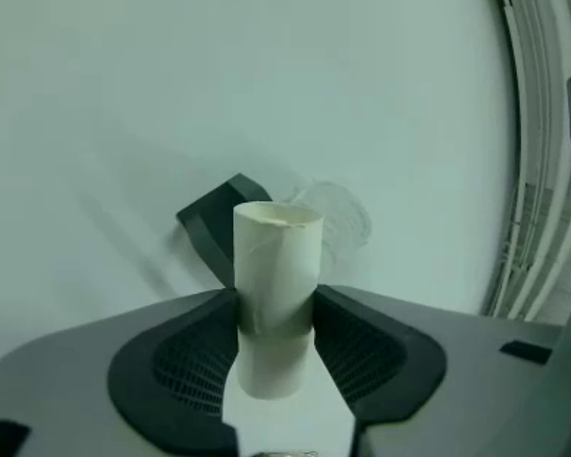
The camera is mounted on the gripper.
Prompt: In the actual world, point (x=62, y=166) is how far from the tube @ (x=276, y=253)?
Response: ~10.1 inches.

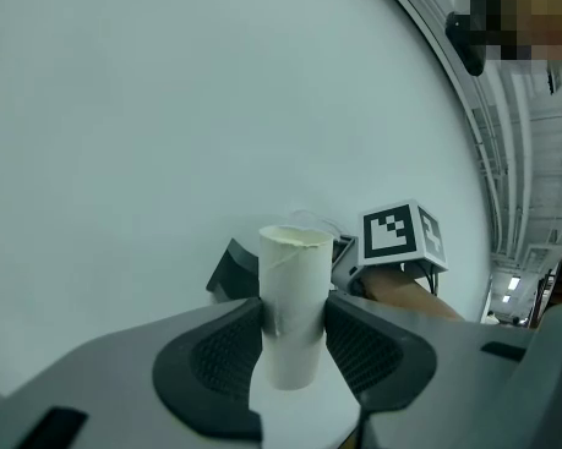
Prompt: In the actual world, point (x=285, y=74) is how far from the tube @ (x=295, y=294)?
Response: ~15.7 inches.

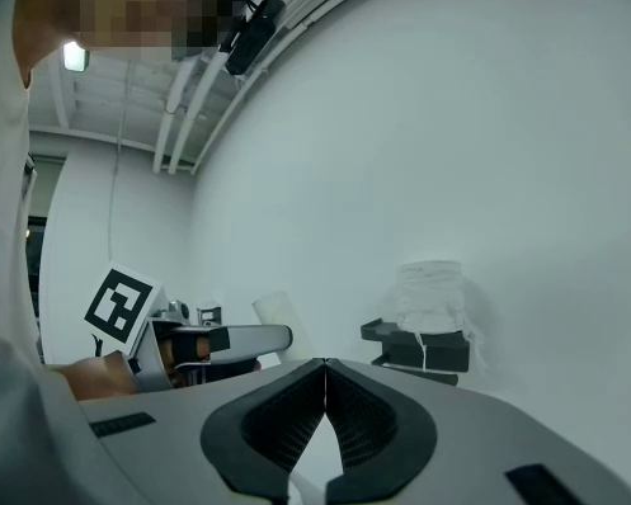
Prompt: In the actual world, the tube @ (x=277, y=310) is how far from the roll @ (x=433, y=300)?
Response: ~7.6 inches.

